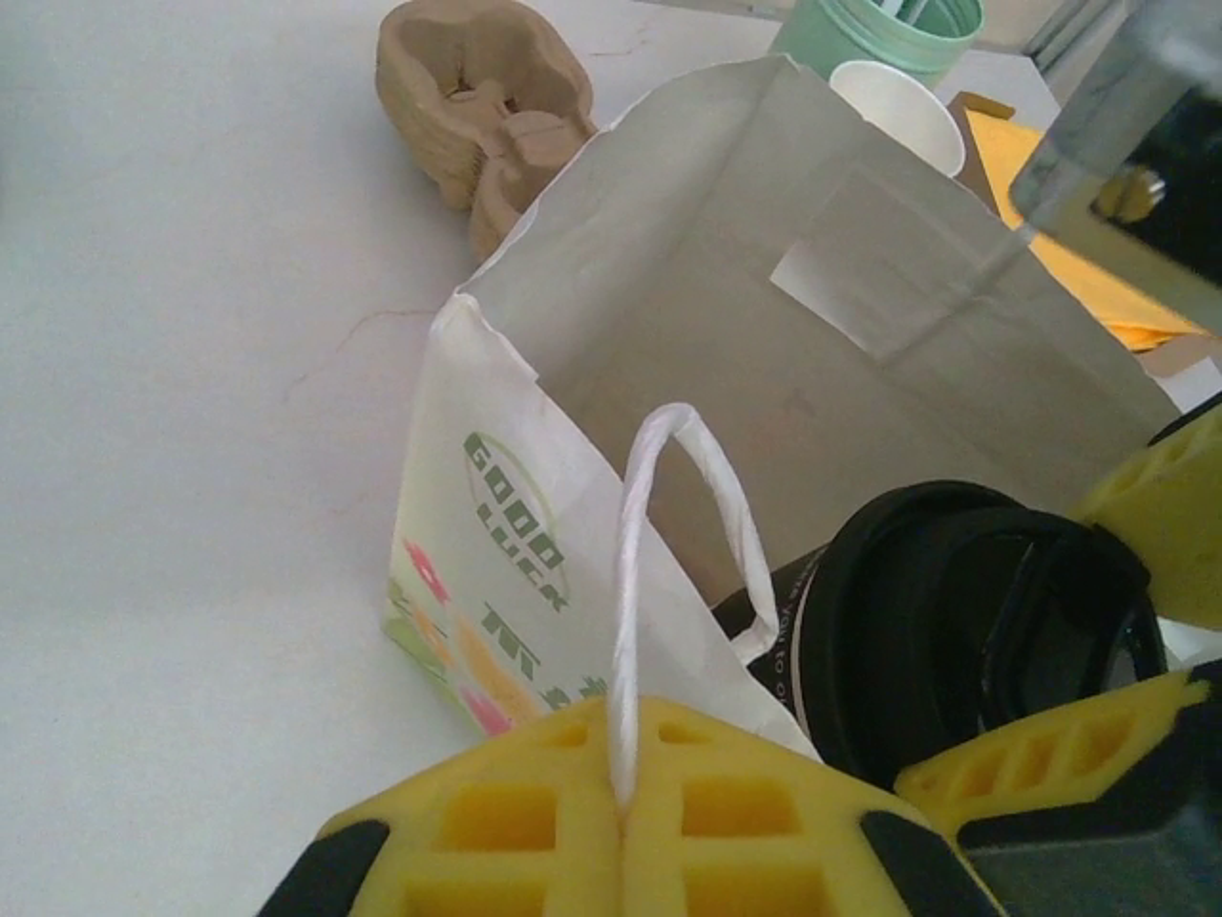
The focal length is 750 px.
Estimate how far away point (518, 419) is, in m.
0.122
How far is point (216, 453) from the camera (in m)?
0.352
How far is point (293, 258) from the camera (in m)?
0.408
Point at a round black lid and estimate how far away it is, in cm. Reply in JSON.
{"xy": [974, 612], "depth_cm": 14.7}
